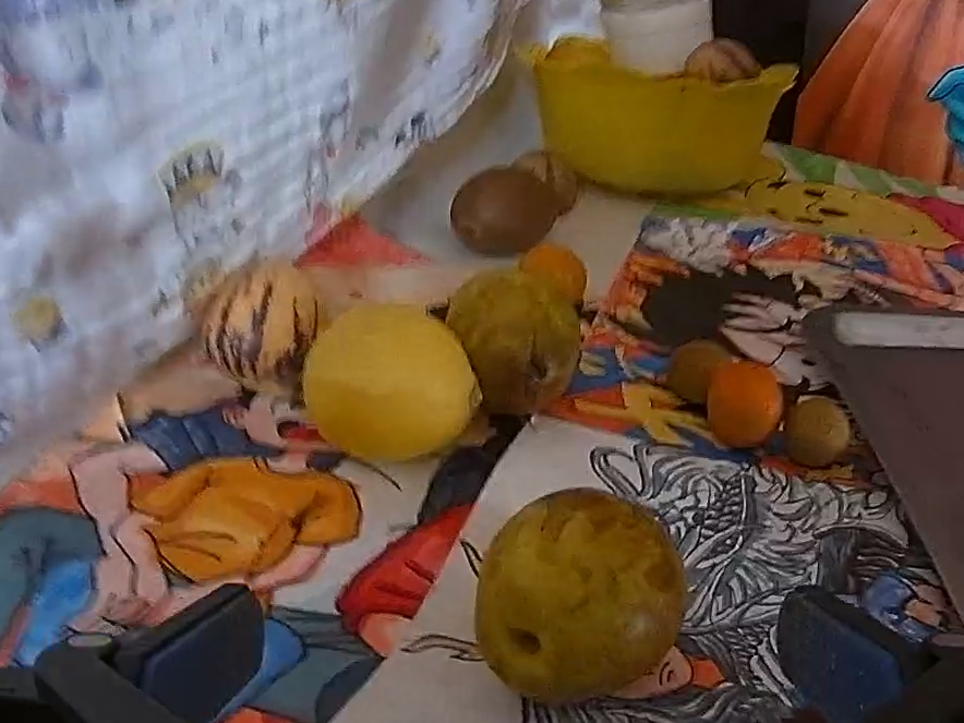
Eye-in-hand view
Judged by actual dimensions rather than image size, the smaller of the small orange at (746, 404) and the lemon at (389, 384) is the small orange.
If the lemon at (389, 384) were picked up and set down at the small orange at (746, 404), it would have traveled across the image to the right.
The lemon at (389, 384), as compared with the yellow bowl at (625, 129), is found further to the left in the image.
